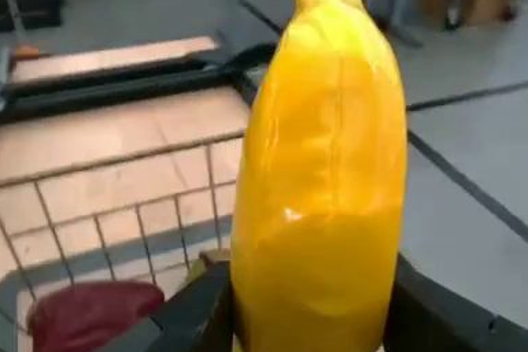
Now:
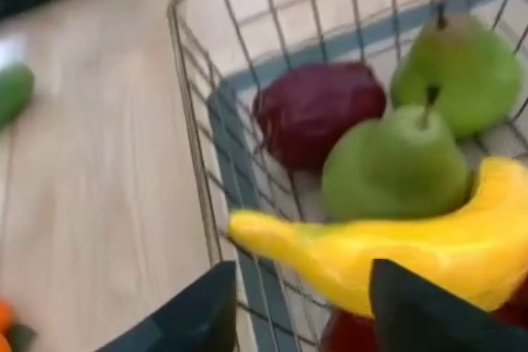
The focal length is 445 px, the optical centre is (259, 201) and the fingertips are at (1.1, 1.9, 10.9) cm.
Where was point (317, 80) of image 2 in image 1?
[98, 298]
